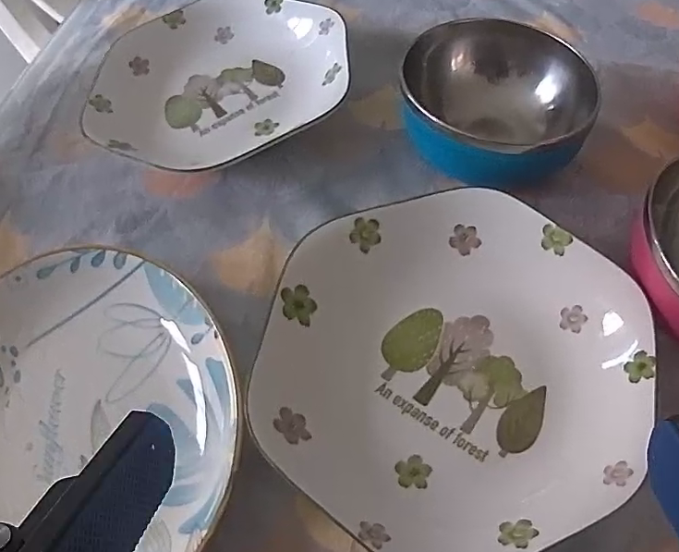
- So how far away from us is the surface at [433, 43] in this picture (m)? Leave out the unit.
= 0.37
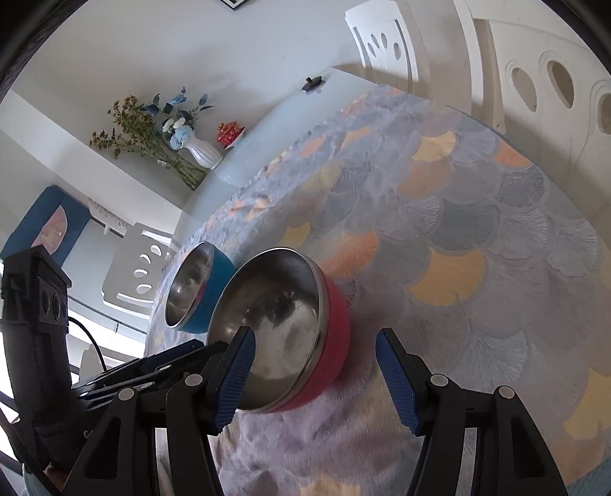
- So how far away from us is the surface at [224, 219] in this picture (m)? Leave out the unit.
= 0.48
